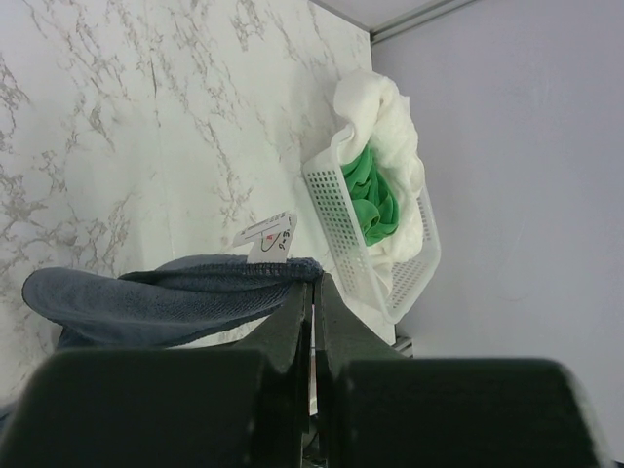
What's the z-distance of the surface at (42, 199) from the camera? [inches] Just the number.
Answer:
14.8
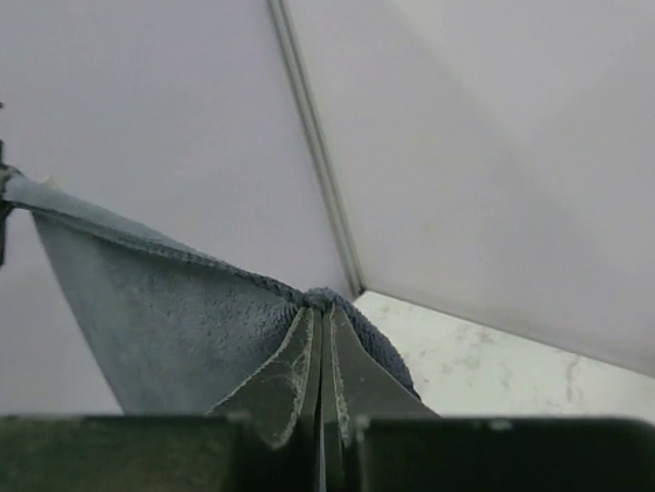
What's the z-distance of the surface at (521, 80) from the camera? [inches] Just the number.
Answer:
29.1
